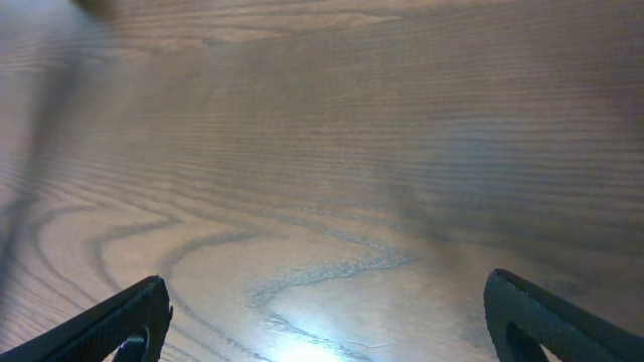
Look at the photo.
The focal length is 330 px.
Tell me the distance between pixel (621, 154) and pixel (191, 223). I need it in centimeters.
It comes to 28.7 centimeters.
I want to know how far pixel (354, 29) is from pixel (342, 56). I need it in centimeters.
I'd say 2.6 centimeters.
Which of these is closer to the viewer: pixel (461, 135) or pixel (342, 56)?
The closer one is pixel (461, 135).
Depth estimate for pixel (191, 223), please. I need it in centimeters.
Close to 27.0 centimeters.
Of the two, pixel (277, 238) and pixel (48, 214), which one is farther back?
pixel (48, 214)
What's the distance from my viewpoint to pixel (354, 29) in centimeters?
About 26.4 centimeters.
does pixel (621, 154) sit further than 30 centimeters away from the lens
no
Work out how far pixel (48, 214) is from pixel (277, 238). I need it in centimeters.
29.3 centimeters or so.
